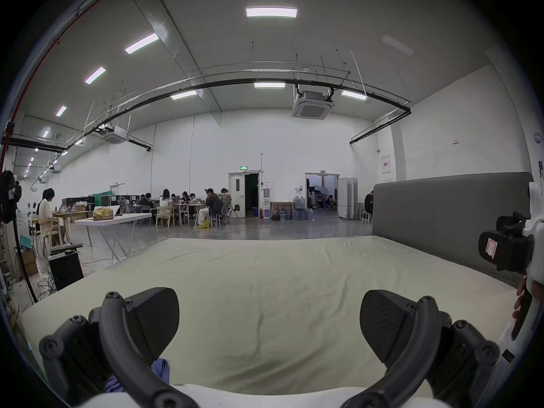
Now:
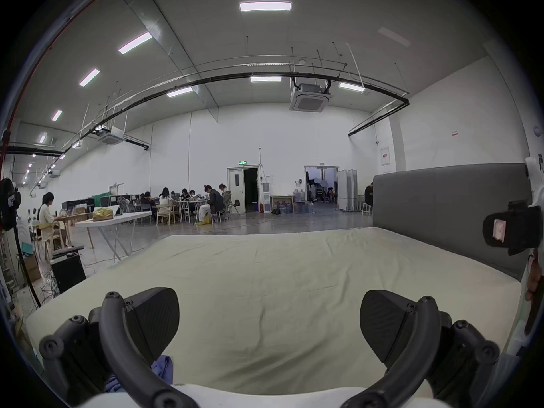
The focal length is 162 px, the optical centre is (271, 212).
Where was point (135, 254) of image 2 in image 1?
[134, 255]
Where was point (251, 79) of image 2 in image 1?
[255, 85]
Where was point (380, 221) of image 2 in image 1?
[380, 229]
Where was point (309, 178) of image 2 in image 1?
[310, 185]
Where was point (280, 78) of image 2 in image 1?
[283, 85]
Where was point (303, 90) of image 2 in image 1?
[306, 97]
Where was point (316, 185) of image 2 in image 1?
[316, 192]
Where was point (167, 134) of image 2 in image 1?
[169, 136]
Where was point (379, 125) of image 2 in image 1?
[380, 134]
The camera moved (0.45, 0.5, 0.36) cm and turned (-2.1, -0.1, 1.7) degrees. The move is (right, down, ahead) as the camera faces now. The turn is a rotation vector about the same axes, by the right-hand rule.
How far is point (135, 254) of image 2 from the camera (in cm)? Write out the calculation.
In image 1: (134, 255)
Lens distortion: too large to triangulate
Depth by eye ≈ 80.1 cm
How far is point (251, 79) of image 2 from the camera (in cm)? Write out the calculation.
In image 1: (255, 85)
Lens distortion: too large to triangulate
Depth by eye ≈ 471.3 cm
